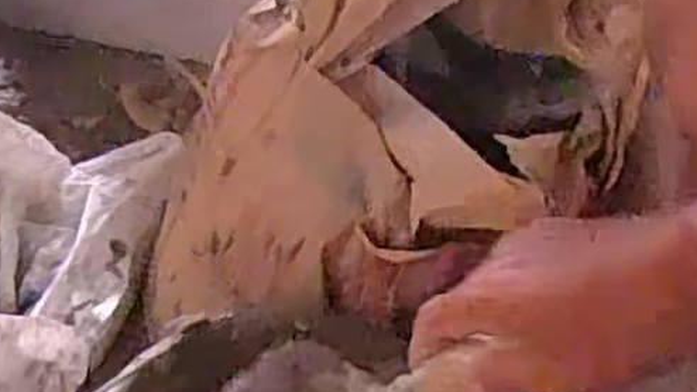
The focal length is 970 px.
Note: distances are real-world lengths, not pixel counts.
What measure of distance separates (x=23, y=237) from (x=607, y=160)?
44.4 cm

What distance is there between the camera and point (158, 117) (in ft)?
3.180

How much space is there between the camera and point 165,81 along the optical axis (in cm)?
96.9

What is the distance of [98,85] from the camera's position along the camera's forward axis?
3.154ft

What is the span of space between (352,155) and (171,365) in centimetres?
17.2

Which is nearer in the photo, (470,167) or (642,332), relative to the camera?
(642,332)

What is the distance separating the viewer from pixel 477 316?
18.52 inches

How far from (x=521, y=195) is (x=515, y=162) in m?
0.022

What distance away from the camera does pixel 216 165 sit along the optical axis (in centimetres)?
66.7

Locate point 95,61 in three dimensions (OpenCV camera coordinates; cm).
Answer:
(-25.5, -13.6, 96.8)

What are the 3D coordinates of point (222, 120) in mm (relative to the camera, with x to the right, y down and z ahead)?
(-86, -52, 664)

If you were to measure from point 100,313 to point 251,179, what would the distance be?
0.570 ft

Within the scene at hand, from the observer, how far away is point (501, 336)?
18.28 inches

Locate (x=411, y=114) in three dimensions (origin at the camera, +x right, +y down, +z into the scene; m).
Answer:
(0.041, -0.054, 0.634)

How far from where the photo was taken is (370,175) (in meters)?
0.631

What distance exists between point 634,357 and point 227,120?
326 mm

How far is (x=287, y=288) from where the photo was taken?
667 millimetres

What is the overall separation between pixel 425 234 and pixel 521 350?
0.168 meters

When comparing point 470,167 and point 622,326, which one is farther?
point 470,167

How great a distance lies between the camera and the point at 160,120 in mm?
971
